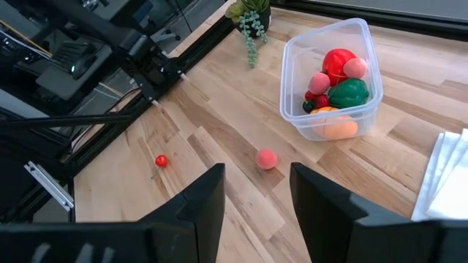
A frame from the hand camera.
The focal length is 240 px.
1. If this photo were rotated 180 degrees, would the green pepper seen at (348, 95) end up right of centre?
No.
2. A tool is carried from the small pink ball seen at (267, 158) straight over to the green pepper seen at (348, 95). Does it head left or right in the picture?
Right.
